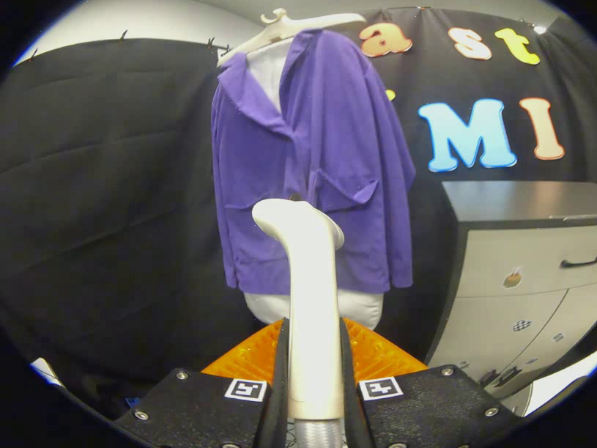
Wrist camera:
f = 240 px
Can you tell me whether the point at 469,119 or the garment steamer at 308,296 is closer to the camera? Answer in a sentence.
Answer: Of the point at 469,119 and the garment steamer at 308,296, the one in front from the camera's view is the garment steamer at 308,296.
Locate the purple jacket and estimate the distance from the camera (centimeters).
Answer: 312,157, 37.3cm
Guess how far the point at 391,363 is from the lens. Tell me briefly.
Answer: From the lens, the point at 391,363 is about 8.6cm away.
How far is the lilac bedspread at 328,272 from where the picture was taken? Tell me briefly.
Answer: No lilac bedspread in view, so I can't say.
